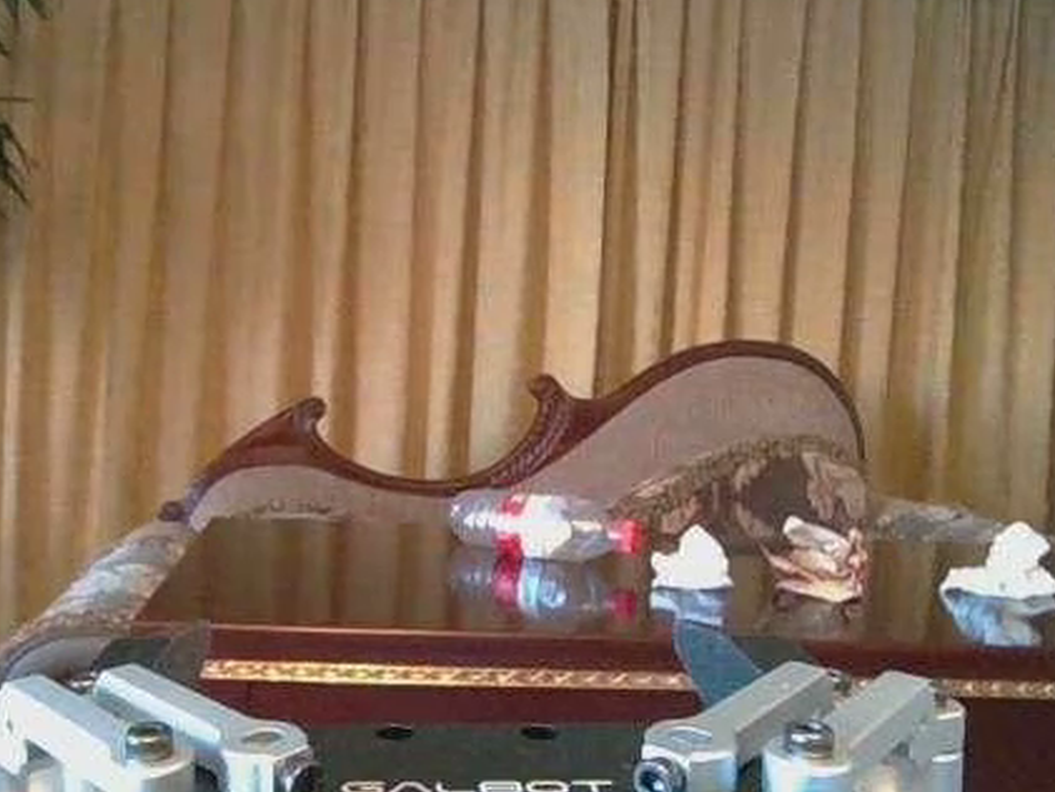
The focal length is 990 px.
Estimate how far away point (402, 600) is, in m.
0.836
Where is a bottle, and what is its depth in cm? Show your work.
Position in the image: (522, 525)
Endpoints: (449, 518), (641, 534)
Span in pixels = sqrt((641 - 449)^2 + (534 - 518)^2) = 193 px
True span ≈ 20.4 cm
Depth = focal length * true span / span in pixels = 990 * 20.4 / 193 = 104.6 cm
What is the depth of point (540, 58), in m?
2.860
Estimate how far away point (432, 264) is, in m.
2.863
